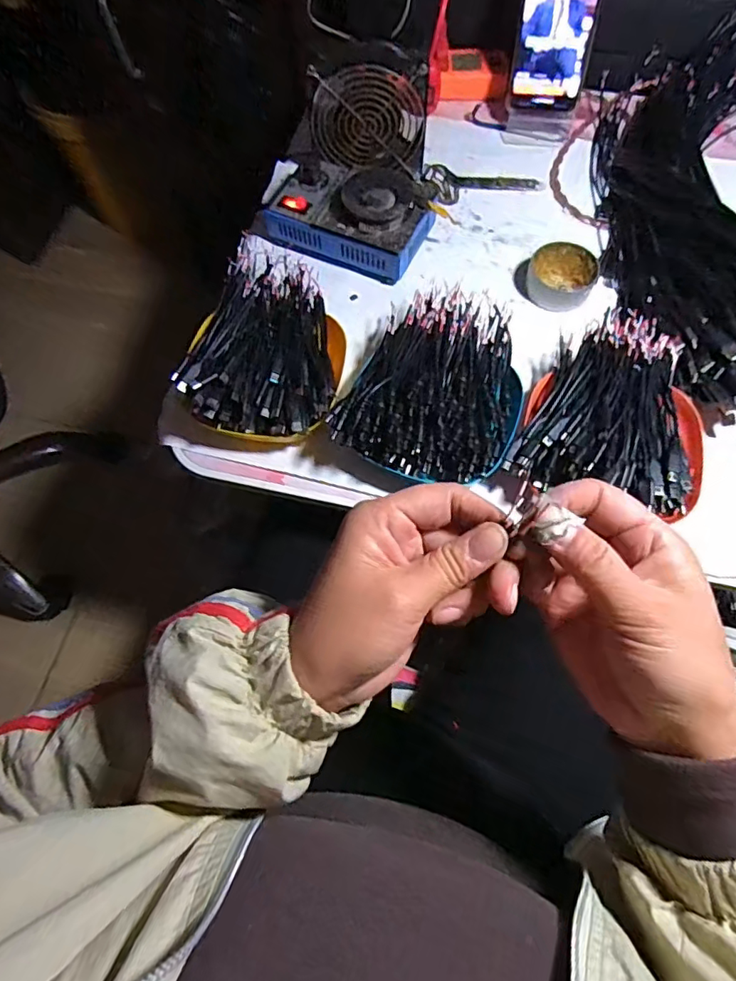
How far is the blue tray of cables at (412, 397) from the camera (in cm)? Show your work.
Endpoints: (330, 411), (519, 411)
Real size ≈ 16.0 cm
Size in the image = 519 − 330 = 189 px
Focal length ≈ 540 px
Depth = focal length × real size / size in the image = 540 × 16.0 / 189 = 45.7 cm
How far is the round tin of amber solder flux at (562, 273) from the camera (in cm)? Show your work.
Endpoints: (525, 277), (598, 277)
Real size ≈ 7.1 cm
Size in the image = 598 − 525 = 73 px
Depth = focal length × real size / size in the image = 540 × 7.1 / 73 = 52.5 cm
